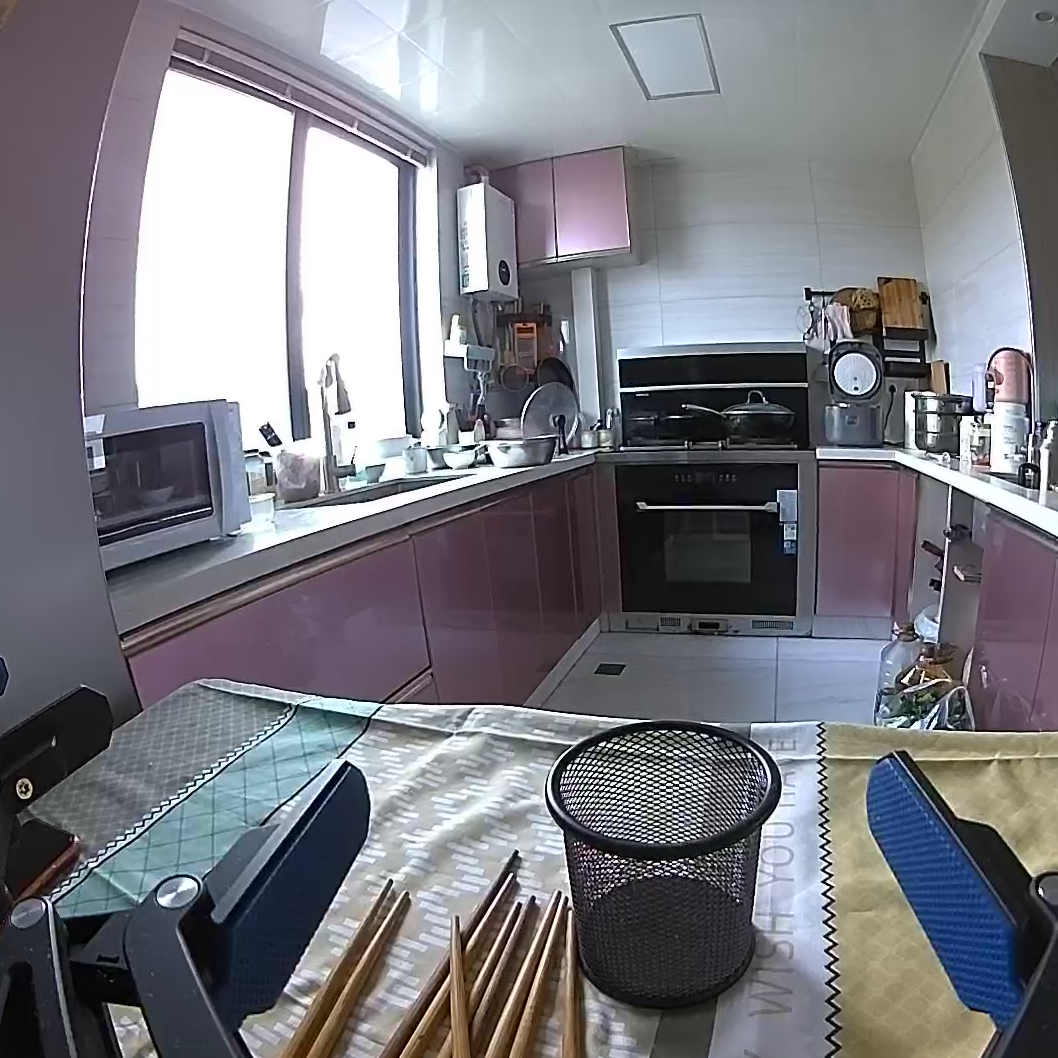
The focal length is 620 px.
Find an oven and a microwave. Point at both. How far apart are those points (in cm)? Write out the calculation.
Oven: pixel (713, 531), depth ≈ 250.4 cm
Microwave: pixel (163, 468), depth ≈ 79.2 cm
Offset in the image plane ≈ 115.4 cm
Depth offset = 250.4 - 79.2 = 171.2 cm
Straight-line distance = √(offset in the image plane² + depth offset²) = √(115.4² + 171.2²) = 206.5 cm
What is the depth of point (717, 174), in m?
2.51
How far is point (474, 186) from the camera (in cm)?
223.3
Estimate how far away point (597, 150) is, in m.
2.36
